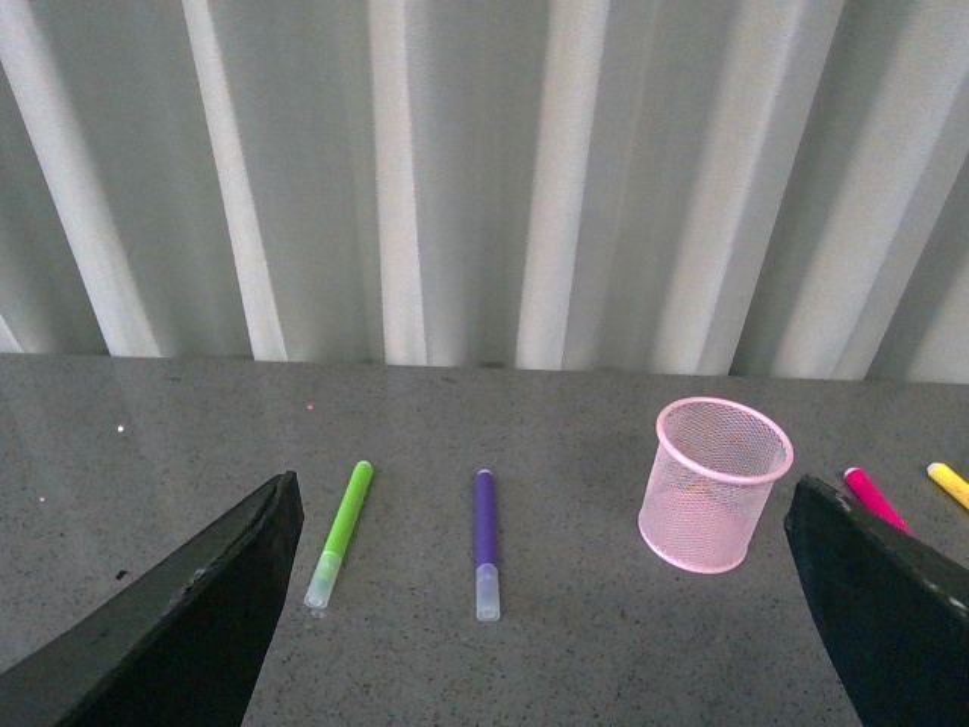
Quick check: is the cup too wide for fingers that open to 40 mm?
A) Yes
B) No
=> A
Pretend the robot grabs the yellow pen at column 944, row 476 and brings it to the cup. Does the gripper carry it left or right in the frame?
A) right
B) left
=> B
